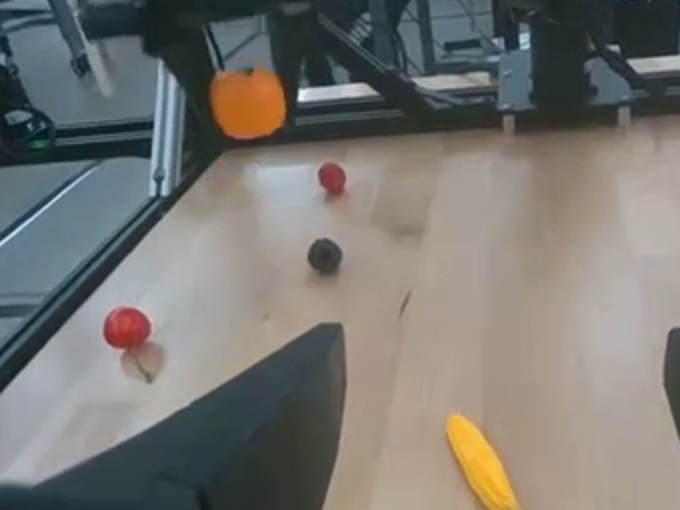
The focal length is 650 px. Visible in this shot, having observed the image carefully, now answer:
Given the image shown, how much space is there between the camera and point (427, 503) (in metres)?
0.278

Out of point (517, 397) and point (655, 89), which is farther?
point (655, 89)

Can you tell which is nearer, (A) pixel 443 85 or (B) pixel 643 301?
(B) pixel 643 301

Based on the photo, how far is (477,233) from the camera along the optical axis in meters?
0.467

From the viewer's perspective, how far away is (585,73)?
594 mm

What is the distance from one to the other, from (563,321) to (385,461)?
0.446ft

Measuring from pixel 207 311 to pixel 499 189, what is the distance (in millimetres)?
247

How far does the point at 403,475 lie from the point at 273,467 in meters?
0.233

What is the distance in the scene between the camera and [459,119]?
64.5cm

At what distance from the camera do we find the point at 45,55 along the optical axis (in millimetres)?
4569

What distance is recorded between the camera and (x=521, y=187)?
20.34 inches

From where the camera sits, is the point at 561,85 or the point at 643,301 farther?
the point at 561,85

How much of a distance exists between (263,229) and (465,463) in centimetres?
30.7

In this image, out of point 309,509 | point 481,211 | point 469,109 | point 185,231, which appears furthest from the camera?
point 469,109

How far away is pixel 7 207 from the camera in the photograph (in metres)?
3.028

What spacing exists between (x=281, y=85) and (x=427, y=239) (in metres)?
0.151

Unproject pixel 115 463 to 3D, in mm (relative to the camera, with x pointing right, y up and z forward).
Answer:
(-21, -20, 65)

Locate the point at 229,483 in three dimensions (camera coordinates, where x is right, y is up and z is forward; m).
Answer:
(-0.011, -0.022, 0.066)

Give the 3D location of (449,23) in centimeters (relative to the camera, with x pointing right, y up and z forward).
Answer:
(55.9, 117.9, 324.3)

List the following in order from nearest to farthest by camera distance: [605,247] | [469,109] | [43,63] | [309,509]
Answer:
[309,509] → [605,247] → [469,109] → [43,63]

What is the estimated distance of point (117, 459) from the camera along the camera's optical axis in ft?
0.216

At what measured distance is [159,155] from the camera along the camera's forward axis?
0.650 m

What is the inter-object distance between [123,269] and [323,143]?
25.4 cm
